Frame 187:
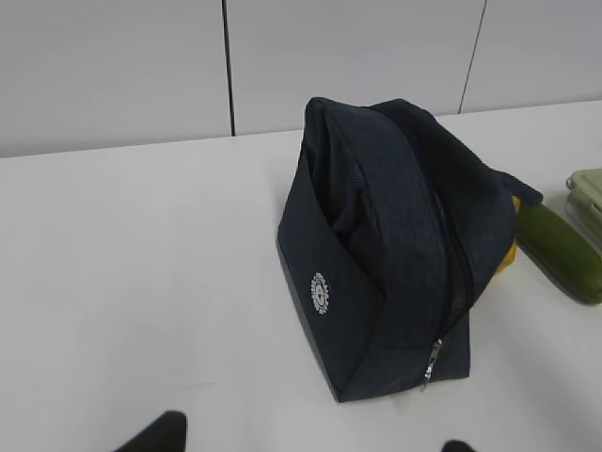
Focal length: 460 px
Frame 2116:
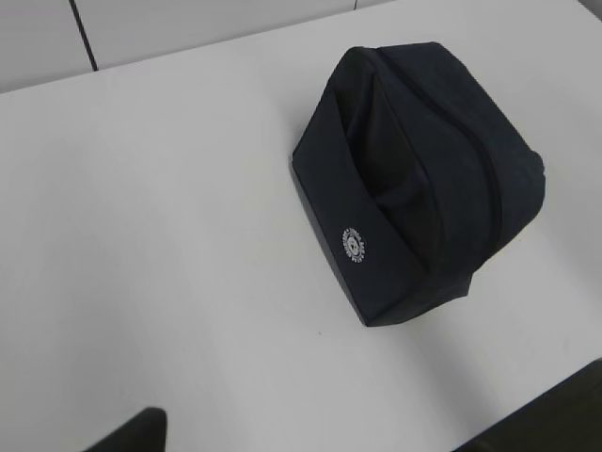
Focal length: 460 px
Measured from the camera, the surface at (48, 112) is 0.51 m away.
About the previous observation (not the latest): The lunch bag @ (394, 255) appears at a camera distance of 0.28 m.
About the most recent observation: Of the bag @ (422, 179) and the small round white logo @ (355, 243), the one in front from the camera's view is the bag.
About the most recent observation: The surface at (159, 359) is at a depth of 0.41 m.
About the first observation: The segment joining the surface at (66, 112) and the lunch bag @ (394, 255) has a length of 0.42 m.
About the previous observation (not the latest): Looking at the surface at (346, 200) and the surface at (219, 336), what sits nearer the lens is the surface at (346, 200).
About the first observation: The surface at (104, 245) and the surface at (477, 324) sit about 0.34 m from each other.
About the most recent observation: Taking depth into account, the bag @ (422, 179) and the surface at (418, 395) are 0.20 m apart.
